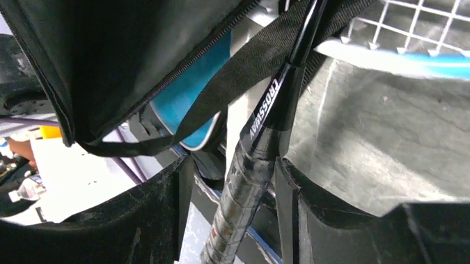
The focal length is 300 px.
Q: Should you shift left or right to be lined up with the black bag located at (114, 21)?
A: Left
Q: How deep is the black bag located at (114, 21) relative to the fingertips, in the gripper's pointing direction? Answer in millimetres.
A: 78 millimetres
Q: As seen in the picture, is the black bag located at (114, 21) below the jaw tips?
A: No
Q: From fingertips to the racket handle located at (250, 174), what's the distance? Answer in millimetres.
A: 10 millimetres
